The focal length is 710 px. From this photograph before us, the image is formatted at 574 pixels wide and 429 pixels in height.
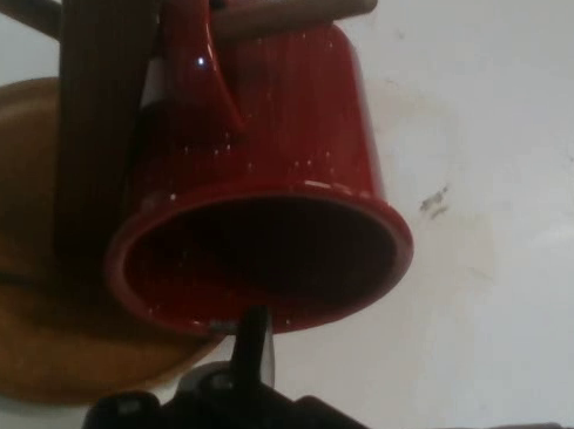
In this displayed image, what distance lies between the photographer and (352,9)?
185mm

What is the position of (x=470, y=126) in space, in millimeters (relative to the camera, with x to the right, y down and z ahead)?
(106, -51, 408)

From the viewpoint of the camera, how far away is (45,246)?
288 mm

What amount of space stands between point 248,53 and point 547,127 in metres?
0.266

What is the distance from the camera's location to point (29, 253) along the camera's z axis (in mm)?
285

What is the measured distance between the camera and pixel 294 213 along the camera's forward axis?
0.964 ft

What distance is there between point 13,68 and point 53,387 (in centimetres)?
15.7

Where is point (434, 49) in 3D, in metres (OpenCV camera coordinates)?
(0.090, -0.101, 0.428)

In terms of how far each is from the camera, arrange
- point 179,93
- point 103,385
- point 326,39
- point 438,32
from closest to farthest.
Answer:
point 179,93 < point 326,39 < point 103,385 < point 438,32

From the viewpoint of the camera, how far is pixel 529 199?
1.295ft

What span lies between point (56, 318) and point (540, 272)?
0.242 m

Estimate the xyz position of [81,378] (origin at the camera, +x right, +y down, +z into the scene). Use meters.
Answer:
(-0.077, 0.061, 0.273)

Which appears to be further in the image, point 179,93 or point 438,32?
point 438,32

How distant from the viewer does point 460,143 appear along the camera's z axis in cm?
40.0

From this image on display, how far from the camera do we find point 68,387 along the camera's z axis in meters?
0.271

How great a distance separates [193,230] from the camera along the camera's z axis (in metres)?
0.292

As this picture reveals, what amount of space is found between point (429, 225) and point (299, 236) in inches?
4.20

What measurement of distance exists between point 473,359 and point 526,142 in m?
0.143

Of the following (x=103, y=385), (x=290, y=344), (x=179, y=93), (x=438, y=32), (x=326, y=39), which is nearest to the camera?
(x=179, y=93)

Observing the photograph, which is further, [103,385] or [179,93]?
[103,385]

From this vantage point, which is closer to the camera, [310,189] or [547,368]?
[310,189]

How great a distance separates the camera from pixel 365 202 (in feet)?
0.662

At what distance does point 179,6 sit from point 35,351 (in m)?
0.150
